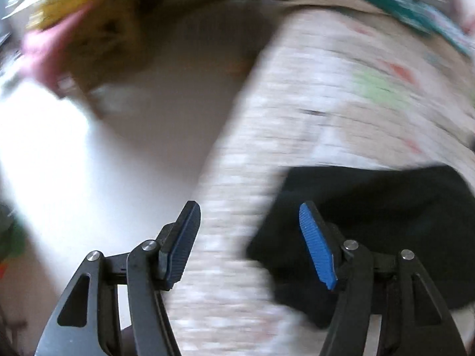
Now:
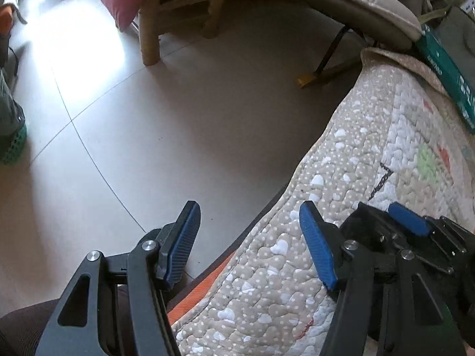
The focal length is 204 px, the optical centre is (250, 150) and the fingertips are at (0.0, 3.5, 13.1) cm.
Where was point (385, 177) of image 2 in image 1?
[323, 123]
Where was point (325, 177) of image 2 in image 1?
[246, 153]
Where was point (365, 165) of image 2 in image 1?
[291, 121]
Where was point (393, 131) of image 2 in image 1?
[318, 72]
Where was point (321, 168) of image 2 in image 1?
[236, 145]
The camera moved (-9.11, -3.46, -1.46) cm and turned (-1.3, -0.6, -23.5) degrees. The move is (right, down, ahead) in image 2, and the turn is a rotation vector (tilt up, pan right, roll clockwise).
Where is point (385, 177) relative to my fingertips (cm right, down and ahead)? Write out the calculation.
In image 1: (323, 123)
Lens distortion: too large to triangulate
Estimated depth ≈ 22.2 cm
Right of the camera ≈ 17.6 cm
Down from the camera ≈ 3.4 cm
From the fingertips = (right, down, depth) − fingertips = (17.6, 3.4, 22.2) − (0.0, 3.5, 13.1) = (17.6, -0.1, 9.1) cm
Is that point where the fingertips would close? no
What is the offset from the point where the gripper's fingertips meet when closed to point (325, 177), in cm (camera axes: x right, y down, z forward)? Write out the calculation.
In image 1: (246, 153)
Lens distortion: small
Corrected for the turn = (246, 153) rotated by (1.3, 0.6, 23.5) degrees = (248, 147)
Parallax in x = 248 − 325 = -77 px
Pixels from centre = 248 − 250 = -2 px
Depth = (focal length × move right − pixels from centre × move ahead) / parallax = (204 × (-9.11) − (-2) × (-1.46)) / (-77) = (-1858.44 − 2.92) / (-77) = -1861.36 / (-77) = 24.2 cm
Right of the camera ≈ 9.4 cm
Down from the camera ≈ 3.4 cm
From the fingertips = (right, down, depth) − fingertips = (9.4, 3.4, 24.2) − (0.0, 3.5, 13.1) = (9.4, -0.1, 11.1) cm
Is that point where the fingertips would close? no
